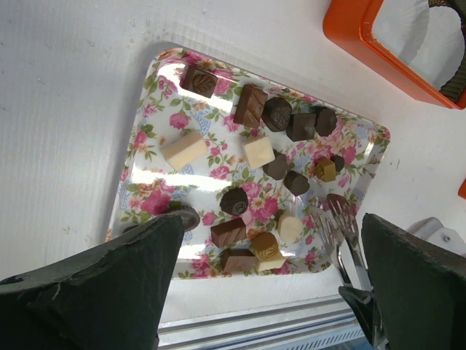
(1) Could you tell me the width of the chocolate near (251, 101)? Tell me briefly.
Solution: For the chocolate near (251, 101), the width is 0.9in.
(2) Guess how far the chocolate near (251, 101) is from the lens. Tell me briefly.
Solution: The camera is separated from the chocolate near (251, 101) by 11.1in.
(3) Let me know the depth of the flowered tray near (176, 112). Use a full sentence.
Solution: As far as I can tell, the flowered tray near (176, 112) is 10.5in from the camera.
